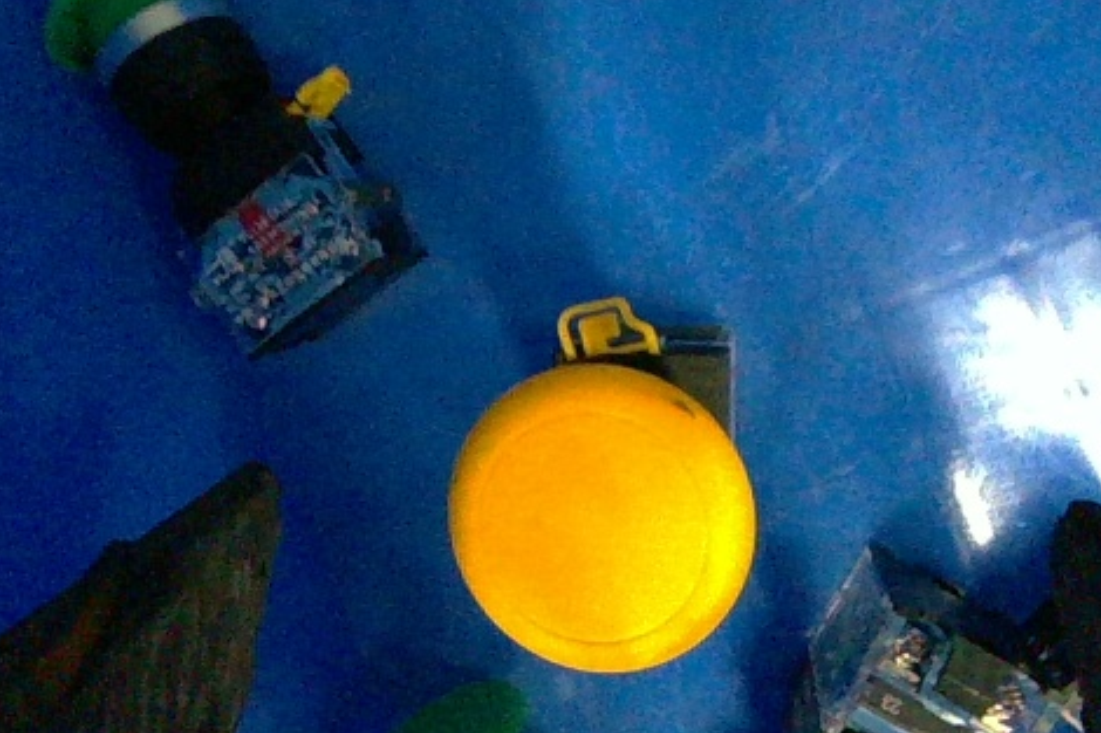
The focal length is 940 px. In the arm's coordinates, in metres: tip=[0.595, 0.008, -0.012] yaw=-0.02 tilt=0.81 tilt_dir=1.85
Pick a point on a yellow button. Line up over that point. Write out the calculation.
Yellow button: at (603, 516)
Going straight down, the gripper lands at: (665, 499)
Error right in the picture ≈ -0.007 m
Error up in the picture ≈ -0.002 m
Picture right, in the arm's axes = (cos(yaw), sin(yaw)) = (cos(-0.02), sin(-0.02)) = (1.000, -0.020)
Picture up, in the arm's axes = (-sin(yaw), cos(yaw)) = (0.020, 1.000)
Move = error right · picture right + error up · picture up = -0.007 · (1.000, -0.020) + (-0.002) · (0.020, 1.000) = (-0.007, -0.002) m
Goal = tip + move = (0.595, 0.008) + (-0.007, -0.002) = (0.588, 0.006) m
Length of the move = √((-0.007)² + (-0.002)²) = 0.007 m
Lined up already (within 0.02 m)? 0.007 < 0.02, so yes
